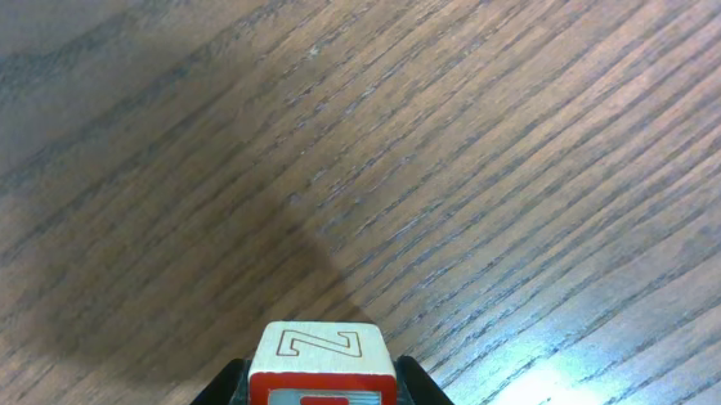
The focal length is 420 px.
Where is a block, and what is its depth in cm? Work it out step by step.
Pixel: (321, 373)
Opposite edges: (249, 392), (395, 392)
Apparent size = 395 − 249 = 146 px
Real size ≈ 2.8 cm
Depth = focal length × real size ÷ apparent size = 420 × 2.8 ÷ 146 = 8.1 cm
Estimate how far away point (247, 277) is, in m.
0.111
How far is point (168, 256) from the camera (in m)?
0.111
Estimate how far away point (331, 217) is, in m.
0.109
